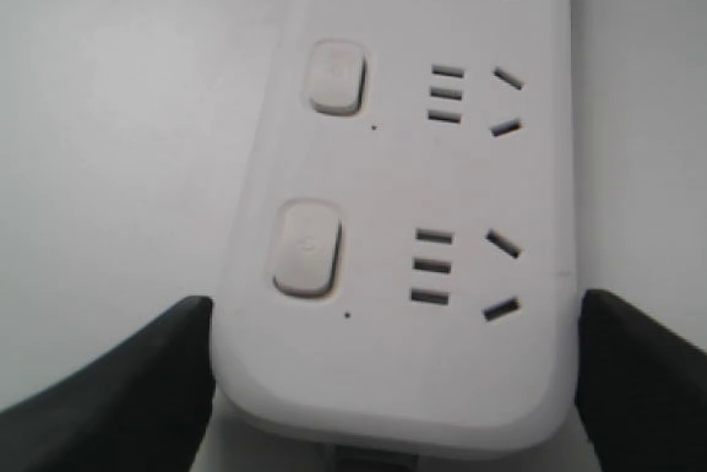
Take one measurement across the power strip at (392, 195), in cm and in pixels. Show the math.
Real span ~ 6.8 cm
Opposite edges: (244, 195), (571, 195)
Span in the image = 571 - 244 = 327 px
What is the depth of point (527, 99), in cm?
13.9
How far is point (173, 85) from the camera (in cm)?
16.6
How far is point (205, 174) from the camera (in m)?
0.155
